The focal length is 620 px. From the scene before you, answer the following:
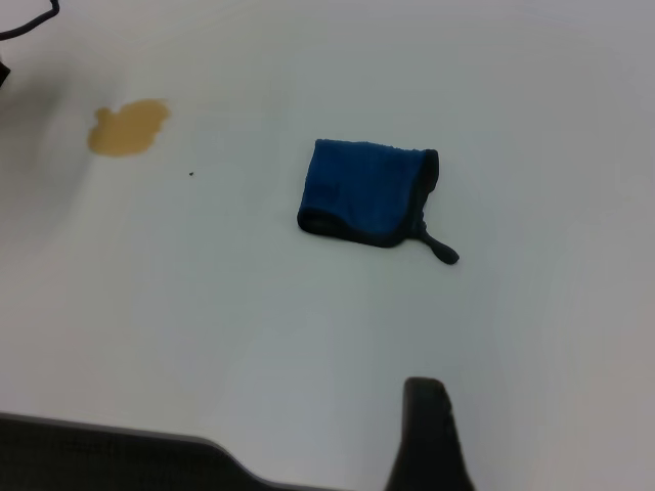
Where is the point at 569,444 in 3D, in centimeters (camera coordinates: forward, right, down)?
(45.6, 18.0, 14.1)

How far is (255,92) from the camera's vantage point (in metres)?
0.642

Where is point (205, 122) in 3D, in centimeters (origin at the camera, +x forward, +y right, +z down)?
(62.0, -11.6, -12.8)

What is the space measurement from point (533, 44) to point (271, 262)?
388 mm

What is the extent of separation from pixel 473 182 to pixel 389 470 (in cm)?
51.5

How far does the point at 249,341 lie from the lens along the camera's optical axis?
0.497 metres

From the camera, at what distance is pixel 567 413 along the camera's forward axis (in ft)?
1.535

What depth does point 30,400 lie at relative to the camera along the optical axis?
0.472 metres

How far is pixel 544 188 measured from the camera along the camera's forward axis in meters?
0.578

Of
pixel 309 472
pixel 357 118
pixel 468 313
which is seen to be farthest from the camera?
pixel 357 118

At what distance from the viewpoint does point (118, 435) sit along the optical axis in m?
0.454

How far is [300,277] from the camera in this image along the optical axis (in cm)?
52.8

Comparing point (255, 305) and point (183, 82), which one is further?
point (183, 82)

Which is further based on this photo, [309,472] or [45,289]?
[45,289]

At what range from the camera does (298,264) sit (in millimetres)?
535

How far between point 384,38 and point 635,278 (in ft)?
1.178

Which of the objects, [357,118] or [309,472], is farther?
[357,118]

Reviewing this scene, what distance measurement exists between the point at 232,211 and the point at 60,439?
0.231m

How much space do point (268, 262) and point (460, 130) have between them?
237 millimetres

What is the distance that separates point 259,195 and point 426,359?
0.696 feet

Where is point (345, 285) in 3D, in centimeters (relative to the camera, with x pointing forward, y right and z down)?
(52.4, 2.0, 3.0)

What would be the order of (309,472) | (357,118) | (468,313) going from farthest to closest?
(357,118) > (468,313) > (309,472)

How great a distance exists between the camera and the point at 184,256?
1.769 ft
